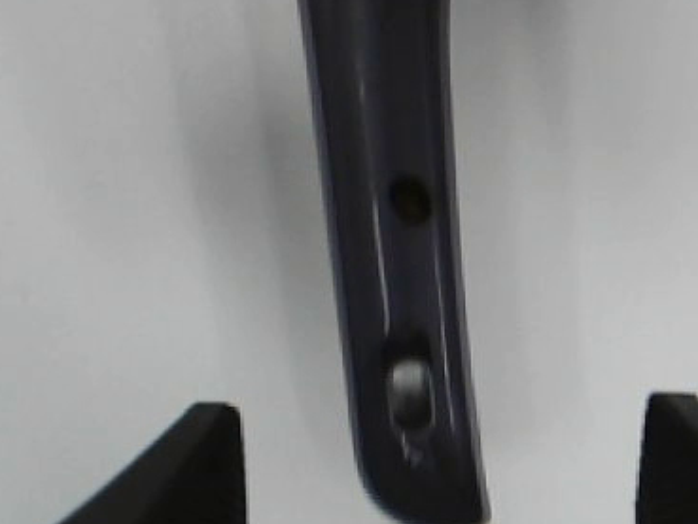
depth to the spot at <129, 288> = 223 millimeters
the spot at <602, 279> distance from viewpoint = 225 millimeters
the spot at <243, 205> z-depth = 216 millimeters
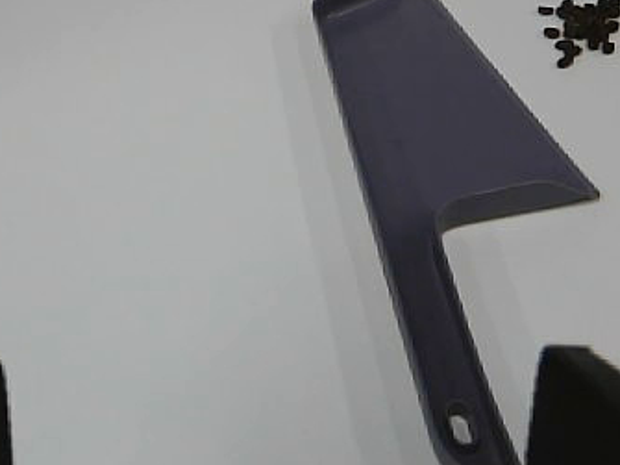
depth to the white table at <82, 197> = 483 millimeters
the grey dustpan at <446, 126> distance from viewpoint = 486 millimeters
the spot at <598, 236> z-depth = 440 millimeters
